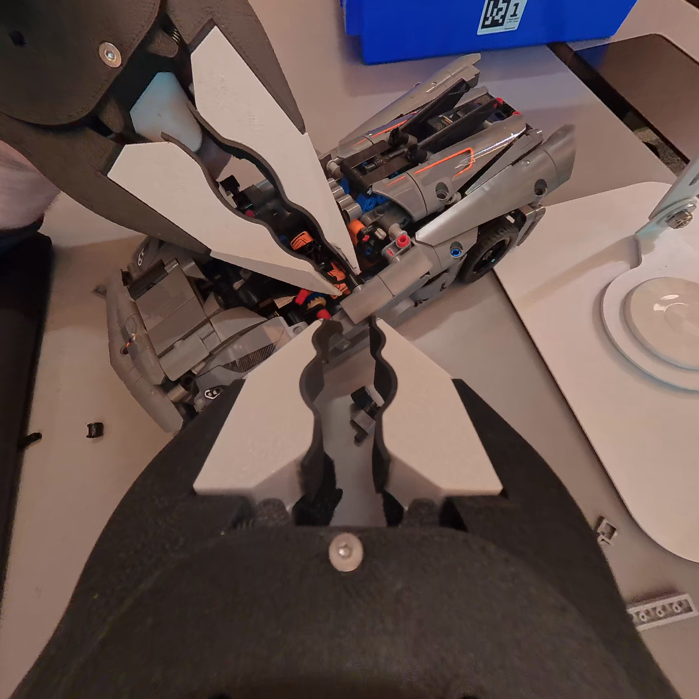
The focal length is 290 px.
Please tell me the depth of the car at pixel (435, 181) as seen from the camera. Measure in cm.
The car at pixel (435, 181) sits about 15.5 centimeters away.
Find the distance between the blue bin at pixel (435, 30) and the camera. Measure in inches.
About 11.5 inches.
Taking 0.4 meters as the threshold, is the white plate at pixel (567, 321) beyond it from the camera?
No
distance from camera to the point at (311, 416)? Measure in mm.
Around 80 millimeters.
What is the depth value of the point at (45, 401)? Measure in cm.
The point at (45, 401) sits about 19.2 centimeters away.
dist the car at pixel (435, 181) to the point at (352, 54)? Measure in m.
It comes to 0.297 meters.
